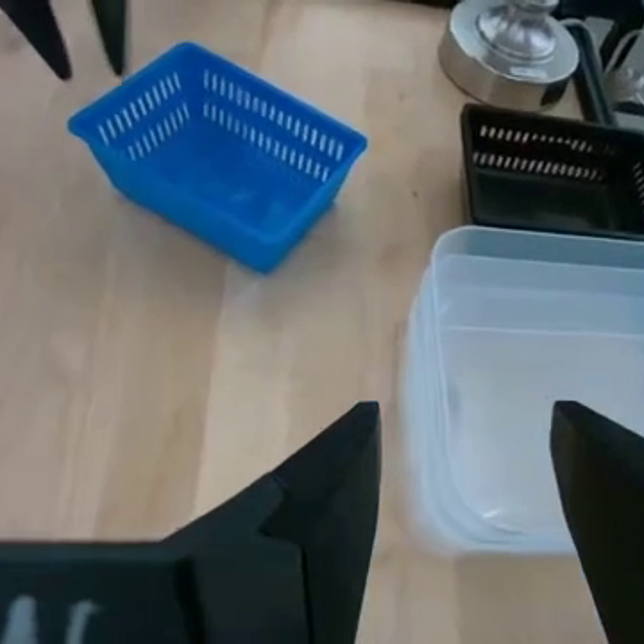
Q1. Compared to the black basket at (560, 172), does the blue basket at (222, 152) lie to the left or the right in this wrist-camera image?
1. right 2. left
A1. 2.

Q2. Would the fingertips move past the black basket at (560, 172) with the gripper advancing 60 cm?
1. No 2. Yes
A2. 2.

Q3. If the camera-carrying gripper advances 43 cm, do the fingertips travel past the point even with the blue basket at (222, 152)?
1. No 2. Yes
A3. 2.

